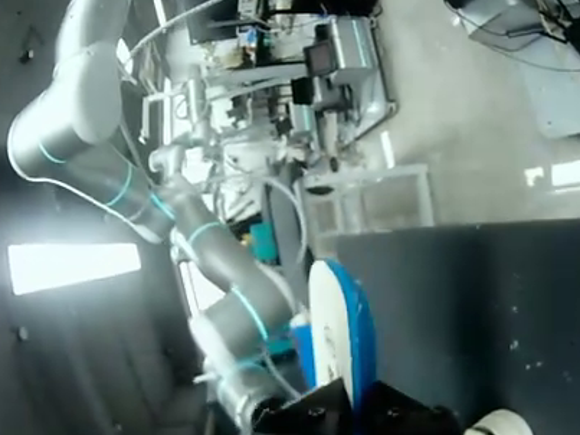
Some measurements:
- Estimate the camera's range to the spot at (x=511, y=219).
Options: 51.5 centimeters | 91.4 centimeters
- 91.4 centimeters
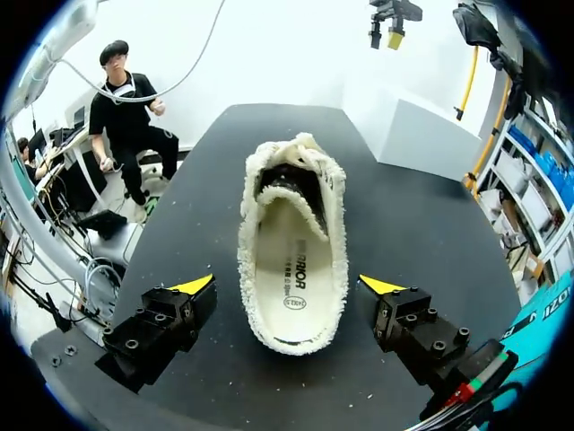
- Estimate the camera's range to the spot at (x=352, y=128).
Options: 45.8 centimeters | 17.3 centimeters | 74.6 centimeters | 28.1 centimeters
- 45.8 centimeters
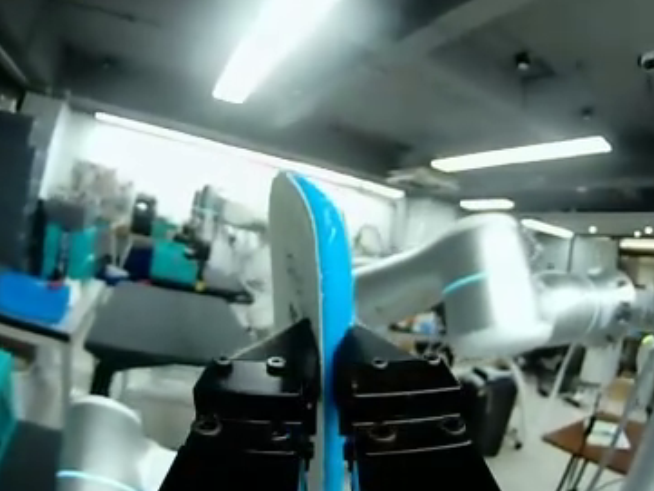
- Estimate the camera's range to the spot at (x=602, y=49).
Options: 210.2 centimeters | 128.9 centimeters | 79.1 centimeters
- 210.2 centimeters
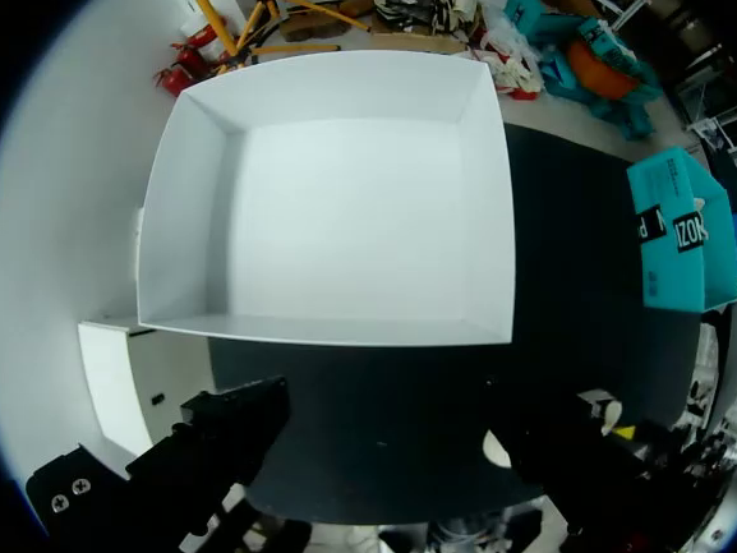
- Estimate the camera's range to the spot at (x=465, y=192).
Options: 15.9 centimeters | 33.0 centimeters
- 33.0 centimeters
